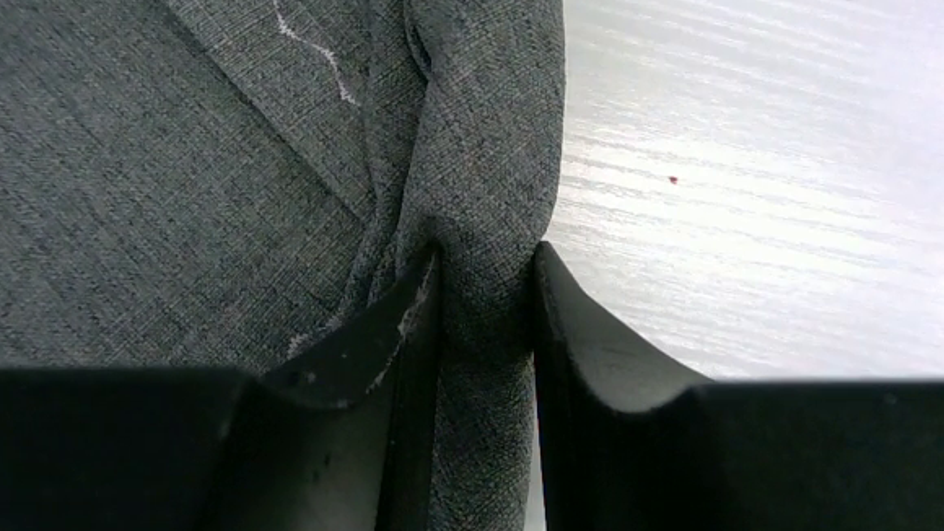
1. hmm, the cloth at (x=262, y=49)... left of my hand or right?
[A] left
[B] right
[A] left
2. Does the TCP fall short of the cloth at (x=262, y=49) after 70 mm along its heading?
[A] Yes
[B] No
[B] No
